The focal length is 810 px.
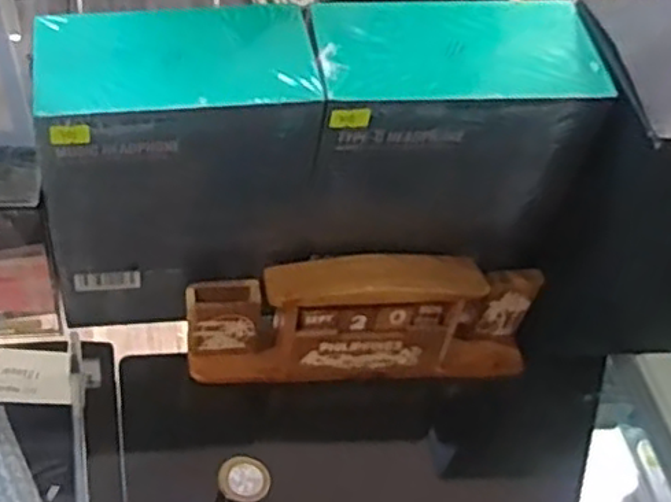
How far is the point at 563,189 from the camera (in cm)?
56.3

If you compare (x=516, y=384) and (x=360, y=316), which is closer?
(x=360, y=316)

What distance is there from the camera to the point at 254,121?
0.469 meters

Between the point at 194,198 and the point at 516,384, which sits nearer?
the point at 194,198

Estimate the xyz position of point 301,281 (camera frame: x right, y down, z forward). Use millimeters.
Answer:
(-24, 21, 541)

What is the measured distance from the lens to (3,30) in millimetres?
412

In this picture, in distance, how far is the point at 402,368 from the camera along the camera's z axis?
1.916 ft

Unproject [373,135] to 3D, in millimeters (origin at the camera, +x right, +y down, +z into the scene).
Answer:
(18, -65, 496)

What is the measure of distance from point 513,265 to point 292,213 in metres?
0.162

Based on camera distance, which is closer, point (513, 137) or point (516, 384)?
point (513, 137)

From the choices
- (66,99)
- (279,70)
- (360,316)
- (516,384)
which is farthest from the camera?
(516,384)

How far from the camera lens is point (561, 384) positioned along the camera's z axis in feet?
2.305

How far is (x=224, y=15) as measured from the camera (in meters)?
0.510

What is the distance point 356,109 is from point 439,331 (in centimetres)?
17.7

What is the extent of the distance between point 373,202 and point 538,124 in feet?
0.334

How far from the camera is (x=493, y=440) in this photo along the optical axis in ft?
2.448

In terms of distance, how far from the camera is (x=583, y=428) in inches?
27.97

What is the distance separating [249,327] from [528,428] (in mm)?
301

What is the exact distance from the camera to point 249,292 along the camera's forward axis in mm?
542

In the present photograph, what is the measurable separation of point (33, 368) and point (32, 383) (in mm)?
13

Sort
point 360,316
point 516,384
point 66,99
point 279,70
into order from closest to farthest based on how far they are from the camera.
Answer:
point 66,99, point 279,70, point 360,316, point 516,384

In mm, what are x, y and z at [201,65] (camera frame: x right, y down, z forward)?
(-79, -105, 473)

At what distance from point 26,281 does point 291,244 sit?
0.182m
